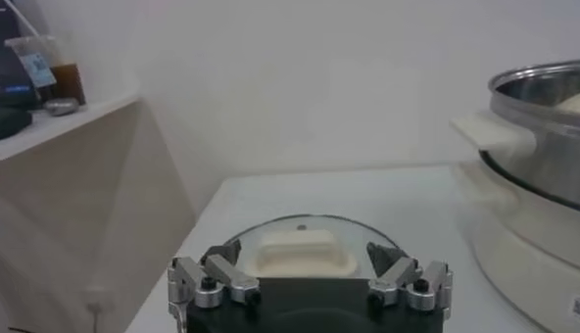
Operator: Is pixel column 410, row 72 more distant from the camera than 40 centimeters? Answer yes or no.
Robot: yes
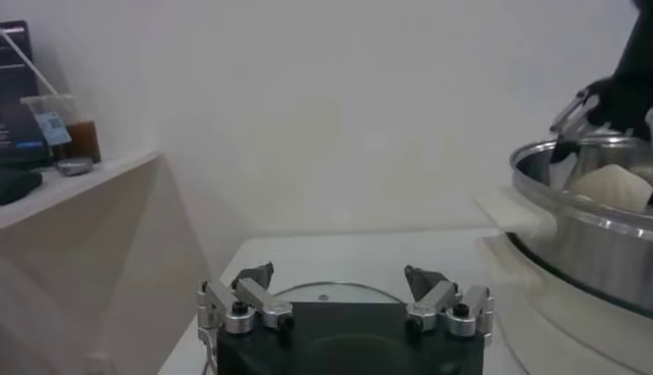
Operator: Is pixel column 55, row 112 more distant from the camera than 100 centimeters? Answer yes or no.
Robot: no
